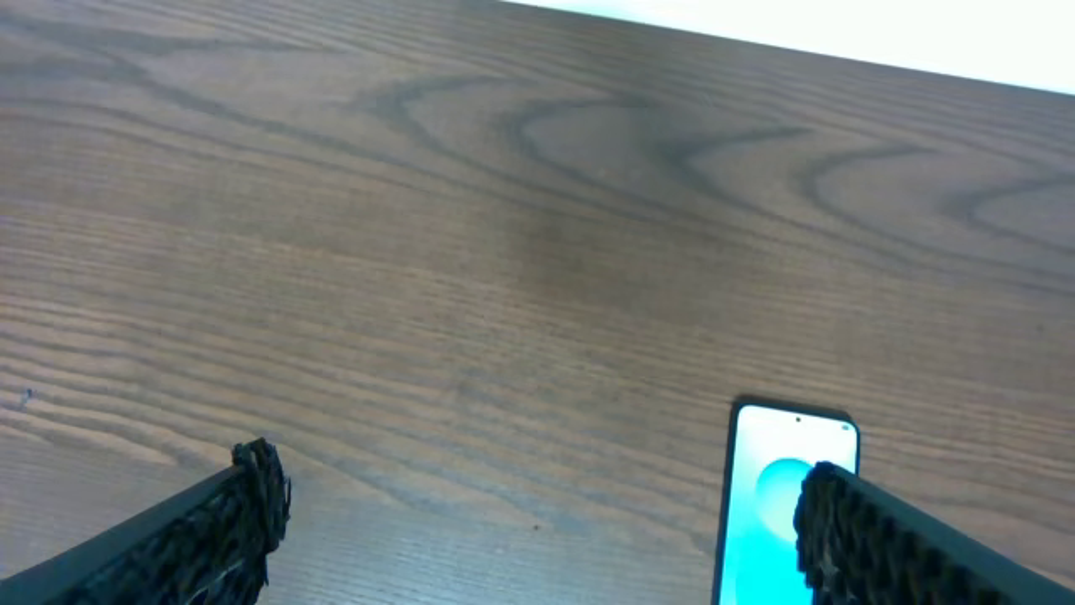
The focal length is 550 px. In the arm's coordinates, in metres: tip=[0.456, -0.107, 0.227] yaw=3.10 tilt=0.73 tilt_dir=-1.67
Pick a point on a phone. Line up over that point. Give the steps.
Phone: pixel (785, 436)
Spot straight below the gripper: (517, 467)
Offset right in the picture ≈ 0.157 m
Offset up in the picture ≈ 0.019 m
Picture right, in the arm's axes = (cos(yaw), sin(yaw)) = (cos(3.10), sin(3.10)) = (-0.999, 0.042)
Picture up, in the arm's axes = (-sin(yaw), cos(yaw)) = (-0.042, -0.999)
Move = offset right × picture right + offset up × picture up = 0.157 × (-0.999, 0.042) + 0.019 × (-0.042, -0.999) = (-0.158, -0.012) m
Goal = tip + move = (0.456, -0.107) + (-0.158, -0.012) = (0.298, -0.119) m
Length of the move = √((-0.158)² + (-0.012)²) = 0.158 m
Lined up before the move (within 0.02 m)? 0.158 ≥ 0.02, so no
